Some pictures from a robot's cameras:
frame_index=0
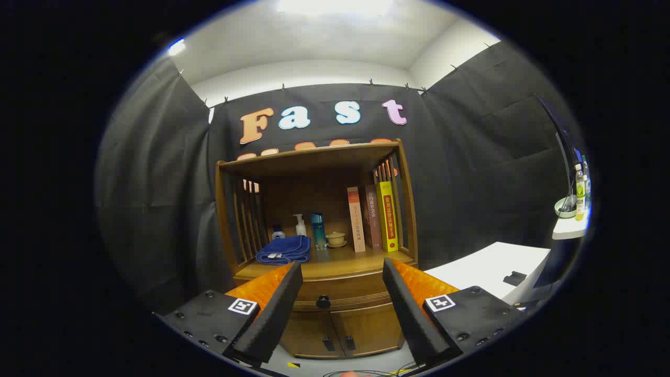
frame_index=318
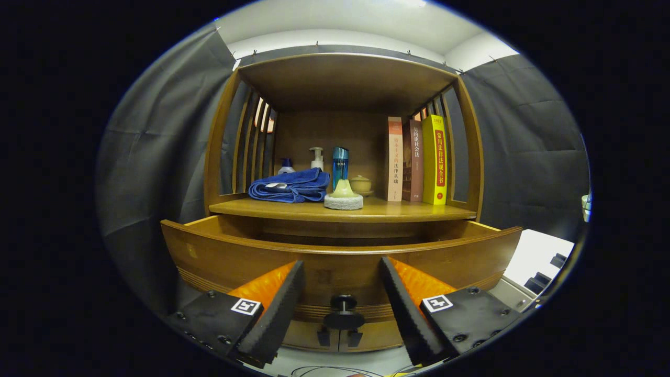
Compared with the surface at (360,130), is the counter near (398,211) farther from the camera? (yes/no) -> no
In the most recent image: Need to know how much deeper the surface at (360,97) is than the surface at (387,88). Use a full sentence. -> Relative to the camera, the surface at (360,97) is deeper than the surface at (387,88) by 8 cm.
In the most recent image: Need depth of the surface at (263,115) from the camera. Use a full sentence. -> The image puts the surface at (263,115) at a depth of 50 cm.
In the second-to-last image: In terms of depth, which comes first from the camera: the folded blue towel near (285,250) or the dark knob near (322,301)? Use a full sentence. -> Of the two, the folded blue towel near (285,250) and the dark knob near (322,301), the one nearest the camera is the dark knob.
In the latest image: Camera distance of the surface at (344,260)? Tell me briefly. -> The surface at (344,260) sits 15 cm from the camera.
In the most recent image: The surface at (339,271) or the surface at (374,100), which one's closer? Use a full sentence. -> The surface at (374,100) and the surface at (339,271) differ in depth, and the closer of them is the surface at (339,271).
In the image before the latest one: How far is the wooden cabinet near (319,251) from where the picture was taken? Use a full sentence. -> In camera coordinates, the wooden cabinet near (319,251) has a depth of 69 cm.
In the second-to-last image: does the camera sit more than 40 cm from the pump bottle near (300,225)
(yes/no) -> yes
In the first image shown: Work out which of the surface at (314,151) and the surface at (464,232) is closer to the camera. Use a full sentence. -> Comparing the surface at (314,151) with the surface at (464,232), the nearer to the camera is the surface at (314,151).
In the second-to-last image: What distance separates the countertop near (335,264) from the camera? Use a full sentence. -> The countertop near (335,264) lies at roughly 51 cm from the camera.
